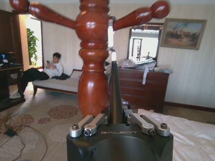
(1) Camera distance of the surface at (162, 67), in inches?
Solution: 112.0 inches.
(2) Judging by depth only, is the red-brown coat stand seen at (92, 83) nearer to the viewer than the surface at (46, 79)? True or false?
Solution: True.
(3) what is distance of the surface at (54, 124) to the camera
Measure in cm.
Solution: 220.2 centimeters.
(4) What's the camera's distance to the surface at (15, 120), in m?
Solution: 2.239 meters.
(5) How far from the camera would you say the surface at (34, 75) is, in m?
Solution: 3.156 meters.
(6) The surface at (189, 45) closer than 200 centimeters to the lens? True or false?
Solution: False.
